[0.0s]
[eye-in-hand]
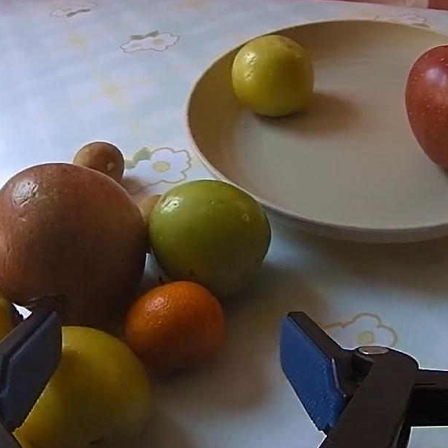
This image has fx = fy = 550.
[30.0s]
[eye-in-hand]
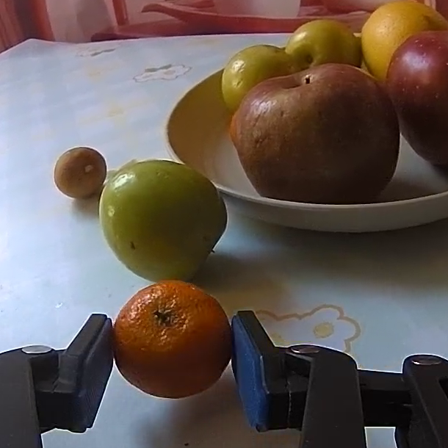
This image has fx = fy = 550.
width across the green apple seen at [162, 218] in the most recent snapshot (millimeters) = 47
